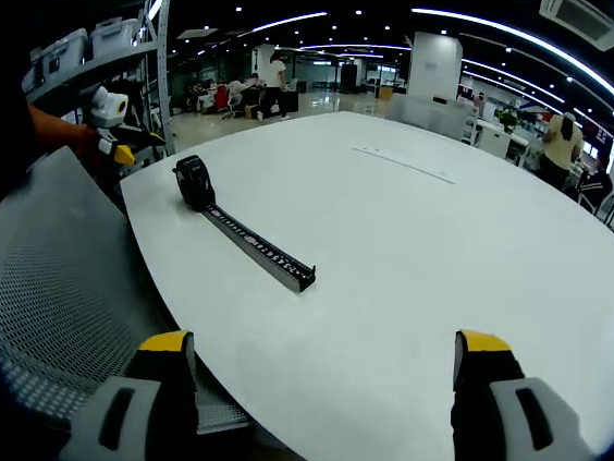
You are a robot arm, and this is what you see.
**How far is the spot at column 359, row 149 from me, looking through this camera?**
62.2 cm

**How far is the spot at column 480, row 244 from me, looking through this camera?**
29.9 cm

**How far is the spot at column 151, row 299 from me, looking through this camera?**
23.1 cm

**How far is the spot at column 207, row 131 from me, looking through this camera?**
356.2 cm

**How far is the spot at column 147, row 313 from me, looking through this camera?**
21.3 cm

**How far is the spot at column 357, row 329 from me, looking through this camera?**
20.6 cm

